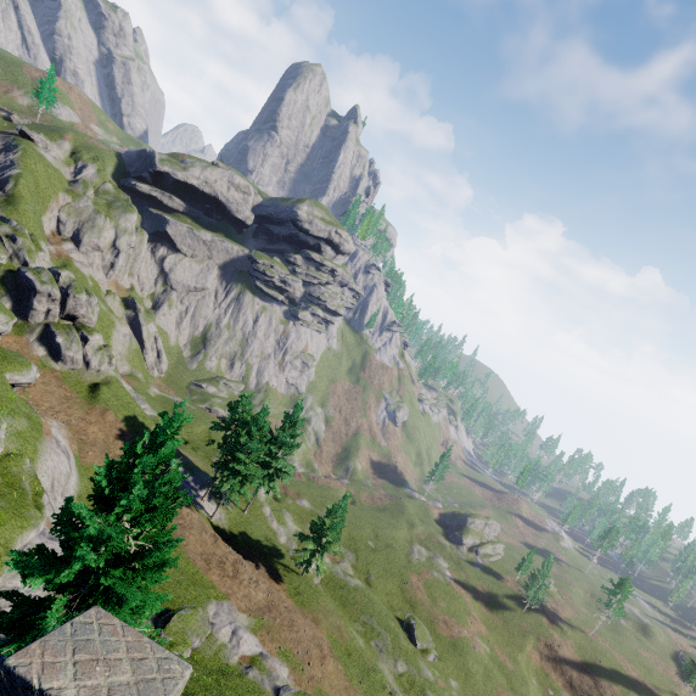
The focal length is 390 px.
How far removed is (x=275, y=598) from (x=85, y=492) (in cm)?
1821

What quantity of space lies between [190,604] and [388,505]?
52.6 m

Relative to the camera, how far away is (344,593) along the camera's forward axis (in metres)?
44.4

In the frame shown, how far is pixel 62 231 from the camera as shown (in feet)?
201

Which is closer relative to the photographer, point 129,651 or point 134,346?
point 129,651

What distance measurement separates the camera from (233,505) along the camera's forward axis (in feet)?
145

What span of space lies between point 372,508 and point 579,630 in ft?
130

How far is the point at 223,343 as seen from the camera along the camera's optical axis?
7880cm

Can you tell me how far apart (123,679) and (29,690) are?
2.48ft

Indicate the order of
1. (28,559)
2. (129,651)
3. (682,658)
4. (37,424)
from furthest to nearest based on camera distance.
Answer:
(682,658) → (37,424) → (28,559) → (129,651)

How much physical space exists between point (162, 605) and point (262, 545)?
16197mm

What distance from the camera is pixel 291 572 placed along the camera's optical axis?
39.6 meters

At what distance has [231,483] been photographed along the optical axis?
37273mm

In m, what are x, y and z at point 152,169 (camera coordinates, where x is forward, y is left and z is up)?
(72.49, 35.95, 32.68)

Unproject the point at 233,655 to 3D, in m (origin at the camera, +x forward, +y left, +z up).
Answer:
(25.35, 7.60, -20.35)

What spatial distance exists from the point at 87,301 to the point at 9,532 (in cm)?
3282

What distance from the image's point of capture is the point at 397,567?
5762 cm

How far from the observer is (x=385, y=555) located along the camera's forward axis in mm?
59026

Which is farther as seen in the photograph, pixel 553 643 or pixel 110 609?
pixel 553 643

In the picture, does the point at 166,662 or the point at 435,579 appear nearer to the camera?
the point at 166,662

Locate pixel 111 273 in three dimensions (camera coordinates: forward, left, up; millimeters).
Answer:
(64198, 38784, 12144)

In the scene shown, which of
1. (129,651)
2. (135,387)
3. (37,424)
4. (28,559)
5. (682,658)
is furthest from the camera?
(682,658)

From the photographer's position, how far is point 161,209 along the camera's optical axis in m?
78.4
